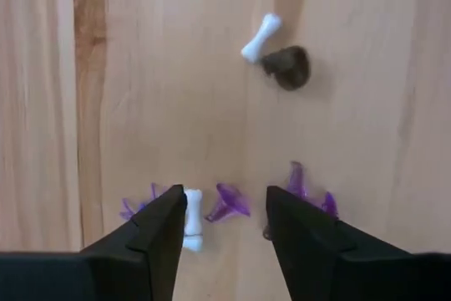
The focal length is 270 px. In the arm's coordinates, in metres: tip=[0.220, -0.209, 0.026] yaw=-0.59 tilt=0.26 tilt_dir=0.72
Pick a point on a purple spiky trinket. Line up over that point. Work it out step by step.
Purple spiky trinket: at (227, 201)
Where the gripper would land: (218, 180)
Gap right in the picture ≈ 0.006 m
Gap up in the picture ≈ -0.012 m
Picture right, in the arm's axes = (cos(yaw), sin(yaw)) = (cos(-0.59), sin(-0.59)) = (0.831, -0.556)
Picture up, in the arm's axes = (-sin(yaw), cos(yaw)) = (0.556, 0.831)
Move = gap right × picture right + gap up × picture up = 0.006 × (0.831, -0.556) + (-0.012) × (0.556, 0.831) = (-0.002, -0.013) m
Target = tip + move = (0.220, -0.209) + (-0.002, -0.013) = (0.218, -0.222) m
Length of the move = √((-0.002)² + (-0.013)²) = 0.013 m
Lined up already (within 0.02 m)? 0.013 < 0.02, so yes
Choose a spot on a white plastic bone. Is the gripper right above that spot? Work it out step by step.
White plastic bone: at (192, 219)
Where the gripper would land: (218, 180)
Gap right in the picture ≈ -0.014 m
Gap up in the picture ≈ -0.021 m
Picture right, in the arm's axes = (cos(yaw), sin(yaw)) = (cos(-0.59), sin(-0.59)) = (0.831, -0.556)
Picture up, in the arm's axes = (-sin(yaw), cos(yaw)) = (0.556, 0.831)
Move = gap right × picture right + gap up × picture up = -0.014 × (0.831, -0.556) + (-0.021) × (0.556, 0.831) = (-0.023, -0.010) m
Target = tip + move = (0.220, -0.209) + (-0.023, -0.010) = (0.197, -0.219) m
Length of the move = √((-0.023)² + (-0.010)²) = 0.025 m
Lined up (within 0.02 m)? 0.025 ≥ 0.02, so no
